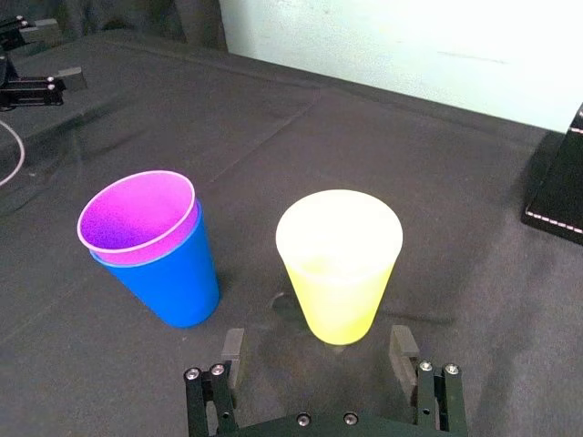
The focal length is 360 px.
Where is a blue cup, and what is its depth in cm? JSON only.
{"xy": [175, 284], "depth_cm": 20.4}
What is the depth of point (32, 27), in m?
0.342
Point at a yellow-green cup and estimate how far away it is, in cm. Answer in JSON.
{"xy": [339, 237], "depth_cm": 21.8}
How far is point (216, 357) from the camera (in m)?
0.229
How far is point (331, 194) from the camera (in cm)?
20.2
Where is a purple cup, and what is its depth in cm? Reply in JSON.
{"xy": [144, 214], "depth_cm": 22.6}
